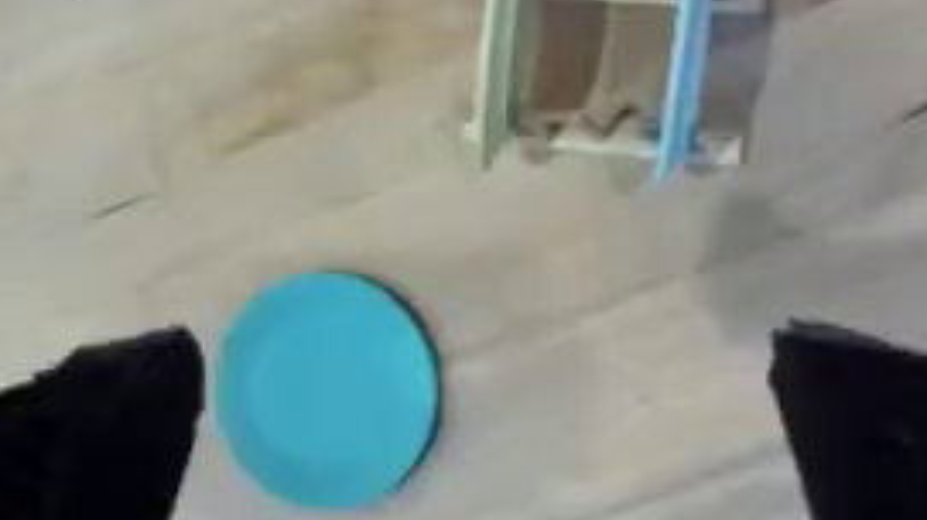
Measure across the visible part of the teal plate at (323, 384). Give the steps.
Physical size ~ 11.2 cm
Edges: (328, 275), (328, 508)
Apparent size = 508 - 275 = 233 px
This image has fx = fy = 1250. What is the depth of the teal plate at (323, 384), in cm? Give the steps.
Distance from the camera = focal length * physical size / apparent size = 1250 * 11.2 / 233 = 60.1 cm
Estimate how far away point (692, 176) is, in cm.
56.2
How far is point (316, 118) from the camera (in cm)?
61.1
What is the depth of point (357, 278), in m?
0.599
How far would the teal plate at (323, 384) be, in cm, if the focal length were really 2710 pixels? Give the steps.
Distance from the camera = focal length * physical size / apparent size = 2710 * 11.2 / 233 = 130.3 cm
